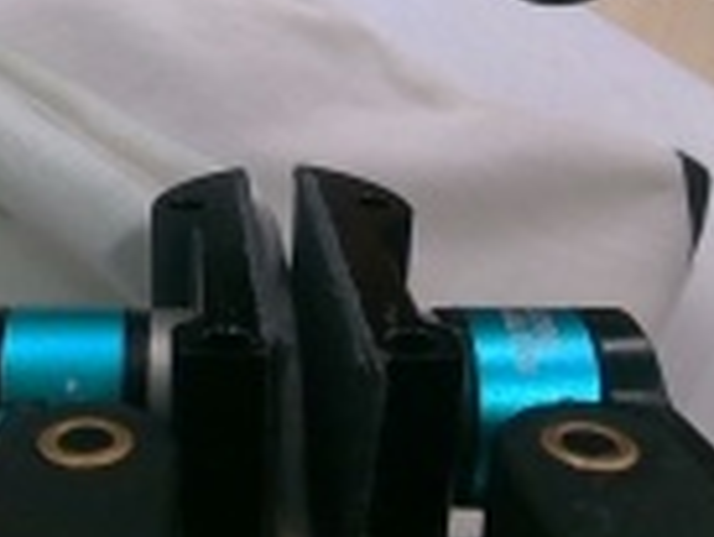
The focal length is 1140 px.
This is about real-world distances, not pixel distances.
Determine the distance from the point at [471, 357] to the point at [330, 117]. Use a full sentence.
The vector from the point at [471, 357] to the point at [330, 117] has a length of 18 cm.
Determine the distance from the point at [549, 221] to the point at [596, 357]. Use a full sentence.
The vector from the point at [549, 221] to the point at [596, 357] has a length of 18 cm.
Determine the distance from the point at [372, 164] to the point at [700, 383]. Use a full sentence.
The vector from the point at [372, 164] to the point at [700, 383] has a length of 10 cm.
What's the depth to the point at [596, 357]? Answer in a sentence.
The camera's distance to the point at [596, 357] comes out to 9 cm.
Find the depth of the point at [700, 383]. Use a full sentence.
The point at [700, 383] lies at roughly 28 cm from the camera.
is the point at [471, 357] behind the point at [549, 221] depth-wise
No.
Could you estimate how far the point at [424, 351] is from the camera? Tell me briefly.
The point at [424, 351] sits 8 cm from the camera.
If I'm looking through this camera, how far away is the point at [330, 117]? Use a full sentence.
The photo places the point at [330, 117] at a depth of 26 cm.
